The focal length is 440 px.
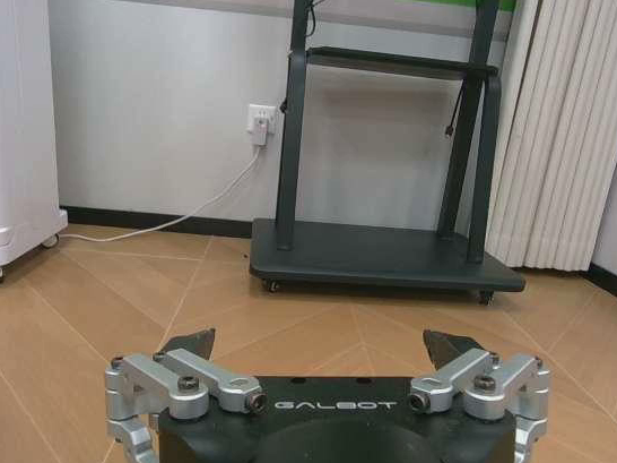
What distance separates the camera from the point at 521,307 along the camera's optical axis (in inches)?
46.51

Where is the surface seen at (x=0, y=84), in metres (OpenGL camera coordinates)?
(-0.622, 0.297, -0.876)

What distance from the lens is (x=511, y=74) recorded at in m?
1.257

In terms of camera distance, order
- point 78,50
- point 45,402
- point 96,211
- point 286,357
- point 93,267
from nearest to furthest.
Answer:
point 45,402 < point 286,357 < point 93,267 < point 78,50 < point 96,211

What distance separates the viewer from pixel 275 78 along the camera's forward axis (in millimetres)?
1353

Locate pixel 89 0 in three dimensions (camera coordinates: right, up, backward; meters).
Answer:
(-0.632, 0.668, -1.262)

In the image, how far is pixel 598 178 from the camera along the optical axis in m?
1.336

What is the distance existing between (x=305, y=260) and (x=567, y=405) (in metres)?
0.607

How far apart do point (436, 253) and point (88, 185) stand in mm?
1108

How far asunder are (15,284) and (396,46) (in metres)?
1.208

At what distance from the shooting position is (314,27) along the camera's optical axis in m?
1.267

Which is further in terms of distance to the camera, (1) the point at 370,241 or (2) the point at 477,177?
(1) the point at 370,241

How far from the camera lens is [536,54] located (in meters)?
1.233

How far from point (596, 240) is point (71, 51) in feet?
5.587

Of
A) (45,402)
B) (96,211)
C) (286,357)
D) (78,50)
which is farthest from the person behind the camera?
(96,211)

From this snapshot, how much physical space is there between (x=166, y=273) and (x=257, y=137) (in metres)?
0.504

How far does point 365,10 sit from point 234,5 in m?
0.386

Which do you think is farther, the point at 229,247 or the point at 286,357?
the point at 229,247

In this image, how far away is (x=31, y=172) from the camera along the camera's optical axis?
1.023 metres

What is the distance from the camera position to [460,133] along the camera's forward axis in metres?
1.307

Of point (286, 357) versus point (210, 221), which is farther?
point (210, 221)

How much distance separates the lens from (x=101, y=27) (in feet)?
4.214

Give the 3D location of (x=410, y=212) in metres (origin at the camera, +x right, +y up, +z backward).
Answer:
(0.344, 0.064, -1.497)
